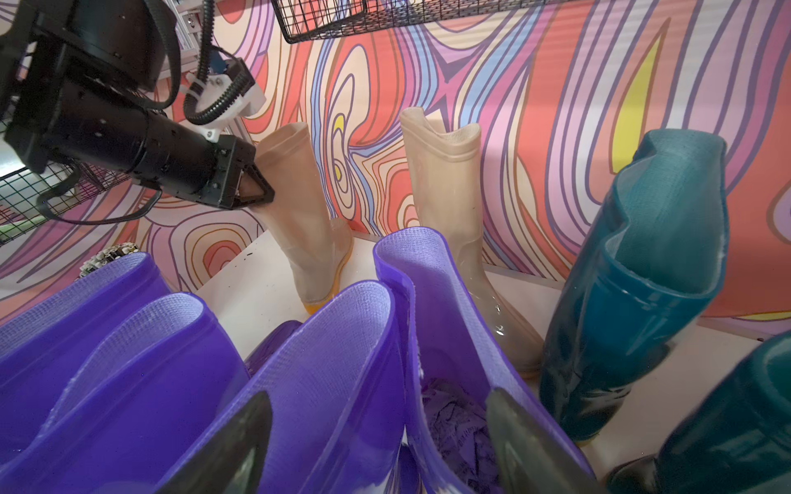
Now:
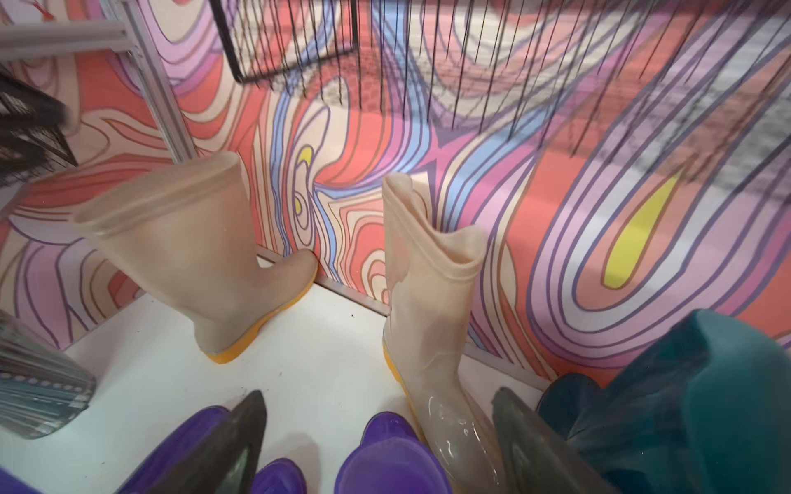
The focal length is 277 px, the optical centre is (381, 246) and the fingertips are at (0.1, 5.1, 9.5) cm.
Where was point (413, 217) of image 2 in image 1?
[423, 127]
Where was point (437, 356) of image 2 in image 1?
[461, 249]
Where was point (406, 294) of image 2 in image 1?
[428, 201]
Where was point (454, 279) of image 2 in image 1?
[457, 158]
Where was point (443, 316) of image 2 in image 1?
[457, 203]
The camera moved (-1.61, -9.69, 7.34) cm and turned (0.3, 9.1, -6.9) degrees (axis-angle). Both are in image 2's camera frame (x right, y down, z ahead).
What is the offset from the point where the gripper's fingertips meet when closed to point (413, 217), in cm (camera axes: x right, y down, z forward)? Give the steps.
Match in image 1: (423, 127)
Lens distortion: small, but non-square pixels can throw off triangulation
Depth by eye ~ 24.8 cm
Right of the camera = (x - centre x) * depth / focal length = (413 - 381) * 24.8 / 277 = 2.9 cm
Down from the camera = (y - centre y) * depth / focal length = (217 - 246) * 24.8 / 277 = -2.6 cm
From the fingertips = (right, down, depth) - fingertips = (2.9, -2.6, 24.8) - (0.1, 5.1, 9.5) = (2.8, -7.7, 15.3) cm
Between the fingers? no
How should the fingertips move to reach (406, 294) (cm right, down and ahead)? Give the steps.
Match in image 1: (428, 201)
Lens distortion: small, but non-square pixels can throw off triangulation
Depth by eye ~ 28.8 cm
Right of the camera ~ 2.5 cm
Down from the camera ~ 4.6 cm
From the fingertips = (right, down, depth) - fingertips = (2.5, 4.6, 28.8) - (0.1, 5.1, 9.5) = (2.4, -0.5, 19.3) cm
Between the fingers? no
